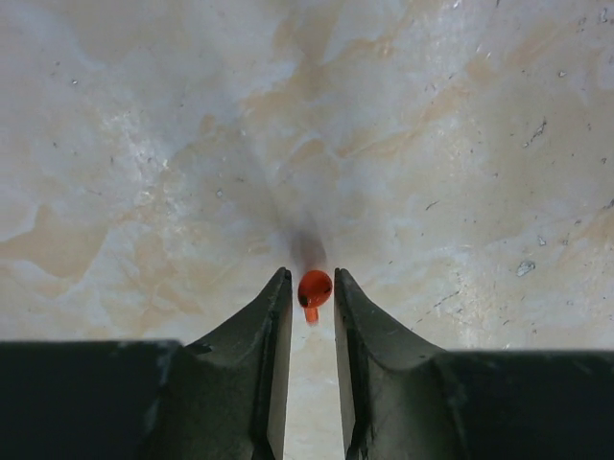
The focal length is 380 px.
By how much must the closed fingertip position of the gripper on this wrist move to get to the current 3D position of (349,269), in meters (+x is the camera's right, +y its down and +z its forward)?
(0.016, -0.002, 0.015)

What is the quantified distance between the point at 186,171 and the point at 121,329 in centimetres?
8.6

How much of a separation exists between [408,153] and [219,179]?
0.071m

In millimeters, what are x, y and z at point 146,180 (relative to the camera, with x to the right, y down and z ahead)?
(-60, -18, 136)

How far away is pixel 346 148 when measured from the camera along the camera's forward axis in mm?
136

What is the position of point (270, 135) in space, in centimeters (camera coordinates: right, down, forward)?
(-1.5, -3.3, 13.1)

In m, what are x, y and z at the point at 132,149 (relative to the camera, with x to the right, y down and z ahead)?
(-0.062, -0.028, 0.129)

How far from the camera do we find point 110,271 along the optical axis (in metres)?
0.154

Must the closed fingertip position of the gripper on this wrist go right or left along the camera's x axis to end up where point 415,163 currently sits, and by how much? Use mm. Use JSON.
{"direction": "right", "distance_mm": 38}

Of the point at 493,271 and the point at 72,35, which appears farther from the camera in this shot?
the point at 493,271

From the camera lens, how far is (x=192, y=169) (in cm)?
13.5

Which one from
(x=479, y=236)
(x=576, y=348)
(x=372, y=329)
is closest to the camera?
(x=372, y=329)

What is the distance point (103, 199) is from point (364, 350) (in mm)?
114

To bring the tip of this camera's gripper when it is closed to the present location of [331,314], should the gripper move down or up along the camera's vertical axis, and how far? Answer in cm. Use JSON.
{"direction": "down", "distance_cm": 2.0}

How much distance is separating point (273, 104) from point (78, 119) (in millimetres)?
65

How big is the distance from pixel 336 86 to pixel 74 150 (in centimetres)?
9.2

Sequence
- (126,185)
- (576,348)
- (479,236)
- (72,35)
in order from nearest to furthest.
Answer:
(72,35) < (126,185) < (479,236) < (576,348)

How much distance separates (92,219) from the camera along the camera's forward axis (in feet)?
0.464

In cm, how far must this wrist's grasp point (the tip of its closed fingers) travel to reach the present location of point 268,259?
2.2

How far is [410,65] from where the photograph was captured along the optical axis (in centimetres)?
12.4

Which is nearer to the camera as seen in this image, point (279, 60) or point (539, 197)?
point (279, 60)

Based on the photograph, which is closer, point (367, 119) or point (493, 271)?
point (367, 119)

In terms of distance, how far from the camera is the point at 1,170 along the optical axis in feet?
0.423

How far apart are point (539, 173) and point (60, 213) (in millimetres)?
186

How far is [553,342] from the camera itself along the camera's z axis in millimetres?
201

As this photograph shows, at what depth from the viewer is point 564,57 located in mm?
126

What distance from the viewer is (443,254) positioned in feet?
0.539
